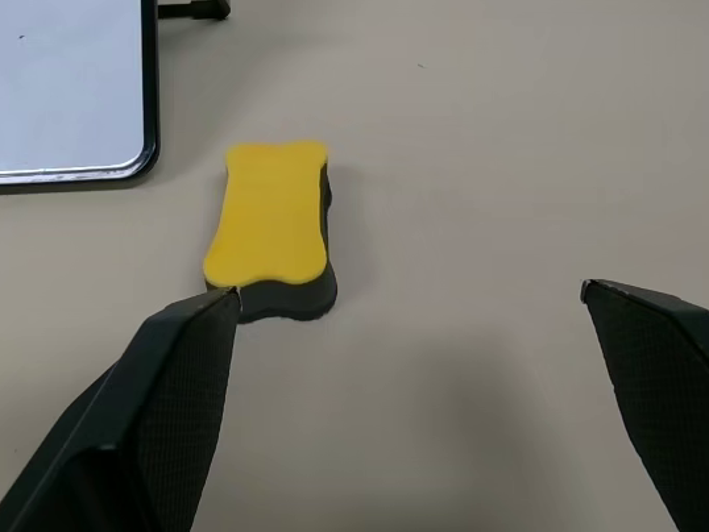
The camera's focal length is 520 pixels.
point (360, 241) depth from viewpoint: 18.4 centimeters
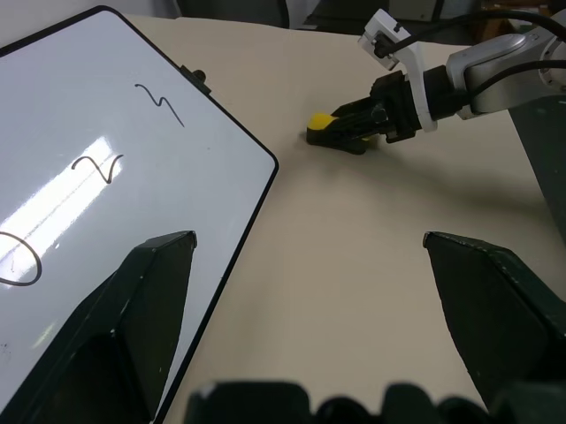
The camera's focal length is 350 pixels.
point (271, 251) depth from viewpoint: 28.8 centimeters
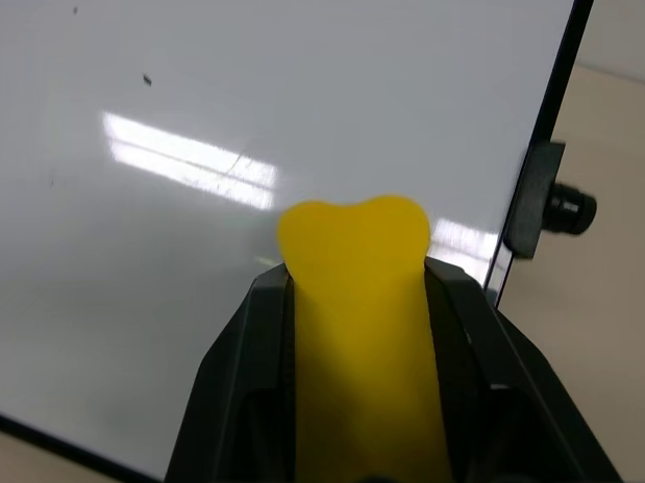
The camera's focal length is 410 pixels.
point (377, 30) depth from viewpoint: 11.6 centimeters
